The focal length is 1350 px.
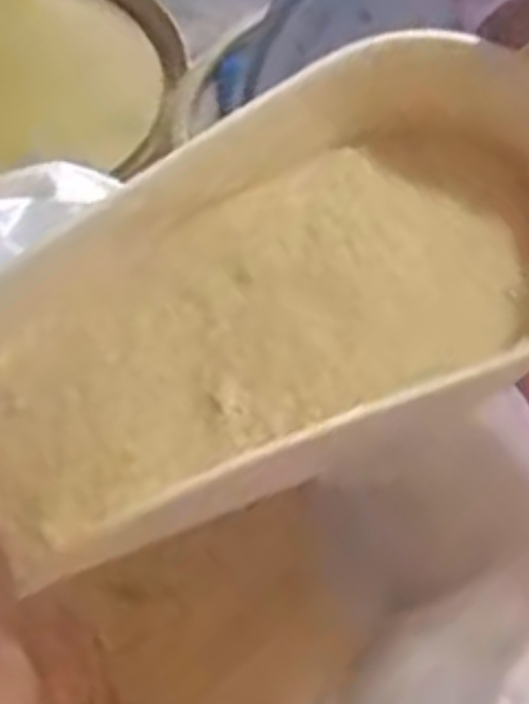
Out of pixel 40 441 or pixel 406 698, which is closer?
pixel 40 441

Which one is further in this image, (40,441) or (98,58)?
(98,58)

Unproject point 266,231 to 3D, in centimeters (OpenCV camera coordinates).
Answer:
(0.1, -3.1, 35.1)

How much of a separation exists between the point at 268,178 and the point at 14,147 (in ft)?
2.334

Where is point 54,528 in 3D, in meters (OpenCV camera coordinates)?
(-0.051, 0.043, 0.344)

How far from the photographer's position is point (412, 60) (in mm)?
338

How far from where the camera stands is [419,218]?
0.349 meters

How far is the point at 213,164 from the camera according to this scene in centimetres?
35.7

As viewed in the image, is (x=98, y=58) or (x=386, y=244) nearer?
(x=386, y=244)

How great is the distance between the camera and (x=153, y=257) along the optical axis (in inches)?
13.98

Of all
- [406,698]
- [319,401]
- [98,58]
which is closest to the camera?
[319,401]

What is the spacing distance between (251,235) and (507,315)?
70 millimetres

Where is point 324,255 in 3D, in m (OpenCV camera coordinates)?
(0.015, -0.025, 0.346)

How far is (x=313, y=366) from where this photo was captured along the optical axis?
1.099ft

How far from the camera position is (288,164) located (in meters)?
0.355

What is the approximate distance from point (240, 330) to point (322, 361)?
0.023 metres

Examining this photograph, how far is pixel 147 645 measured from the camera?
57.6 cm

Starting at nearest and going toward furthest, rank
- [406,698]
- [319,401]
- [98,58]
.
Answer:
[319,401], [406,698], [98,58]

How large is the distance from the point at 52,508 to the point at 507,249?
0.132 m

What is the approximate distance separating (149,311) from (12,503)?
59mm

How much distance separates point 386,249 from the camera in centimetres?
34.5

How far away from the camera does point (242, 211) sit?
1.163 feet

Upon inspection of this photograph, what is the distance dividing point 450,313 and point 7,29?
0.733 metres
